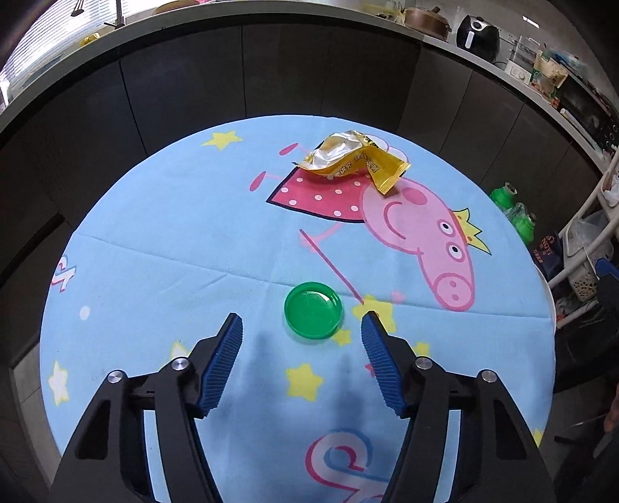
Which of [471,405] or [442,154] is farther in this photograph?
[442,154]

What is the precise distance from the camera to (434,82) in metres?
0.87

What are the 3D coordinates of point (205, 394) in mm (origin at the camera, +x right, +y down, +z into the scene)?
(-33, 45, 65)

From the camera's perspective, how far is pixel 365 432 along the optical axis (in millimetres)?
114

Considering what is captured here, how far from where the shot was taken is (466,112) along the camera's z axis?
2.729ft

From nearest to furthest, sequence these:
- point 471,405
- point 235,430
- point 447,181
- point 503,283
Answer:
point 471,405 → point 235,430 → point 503,283 → point 447,181

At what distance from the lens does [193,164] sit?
233 millimetres

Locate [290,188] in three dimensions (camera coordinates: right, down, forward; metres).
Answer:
(-0.012, -0.068, 0.218)

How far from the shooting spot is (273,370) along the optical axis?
0.438ft

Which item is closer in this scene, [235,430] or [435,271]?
[235,430]

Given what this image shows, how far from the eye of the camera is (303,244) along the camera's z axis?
0.604 ft

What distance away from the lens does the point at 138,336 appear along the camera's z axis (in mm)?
134

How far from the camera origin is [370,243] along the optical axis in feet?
0.62

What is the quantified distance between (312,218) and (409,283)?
0.10 metres

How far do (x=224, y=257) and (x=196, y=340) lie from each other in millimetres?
66

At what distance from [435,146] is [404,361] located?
4.805 feet

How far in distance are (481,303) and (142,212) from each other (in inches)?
12.90

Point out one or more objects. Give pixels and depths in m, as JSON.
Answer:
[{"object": "green cap", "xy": [313, 315], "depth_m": 0.150}, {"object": "yellow wrapper", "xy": [354, 159], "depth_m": 0.220}, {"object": "tabletop", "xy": [155, 240], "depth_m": 0.177}]
